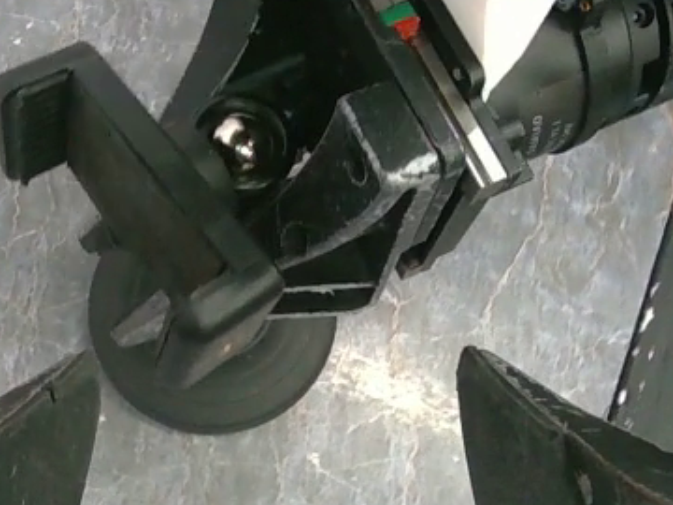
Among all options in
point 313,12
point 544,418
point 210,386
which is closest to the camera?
point 544,418

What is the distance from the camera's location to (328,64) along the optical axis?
173 mm

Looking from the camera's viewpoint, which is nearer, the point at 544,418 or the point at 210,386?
the point at 544,418

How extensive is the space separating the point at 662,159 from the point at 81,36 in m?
0.313

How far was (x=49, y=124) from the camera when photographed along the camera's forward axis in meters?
0.160

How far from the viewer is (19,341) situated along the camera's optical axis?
317 millimetres

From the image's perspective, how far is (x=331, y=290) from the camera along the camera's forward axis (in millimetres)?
208

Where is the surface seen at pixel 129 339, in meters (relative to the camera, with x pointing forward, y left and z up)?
(0.213, 0.061, -0.026)

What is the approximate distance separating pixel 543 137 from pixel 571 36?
25mm

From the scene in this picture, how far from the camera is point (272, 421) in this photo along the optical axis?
12.98 inches

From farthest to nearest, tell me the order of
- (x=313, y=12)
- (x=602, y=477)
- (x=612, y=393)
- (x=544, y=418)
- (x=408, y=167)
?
1. (x=612, y=393)
2. (x=313, y=12)
3. (x=408, y=167)
4. (x=544, y=418)
5. (x=602, y=477)

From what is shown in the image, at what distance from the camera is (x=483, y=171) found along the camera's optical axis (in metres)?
0.146

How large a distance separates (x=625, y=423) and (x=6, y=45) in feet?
1.164

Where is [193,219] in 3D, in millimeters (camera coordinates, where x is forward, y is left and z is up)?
(145, 29, 6)

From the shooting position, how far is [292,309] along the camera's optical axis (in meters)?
0.216

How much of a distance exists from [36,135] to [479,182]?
0.316 feet

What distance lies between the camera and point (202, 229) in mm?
144

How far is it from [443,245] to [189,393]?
15.2cm

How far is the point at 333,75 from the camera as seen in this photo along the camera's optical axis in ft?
0.568

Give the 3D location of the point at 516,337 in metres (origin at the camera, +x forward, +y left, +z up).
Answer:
(0.364, -0.087, -0.042)

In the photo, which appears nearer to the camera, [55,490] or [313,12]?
[55,490]

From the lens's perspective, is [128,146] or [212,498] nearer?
[128,146]
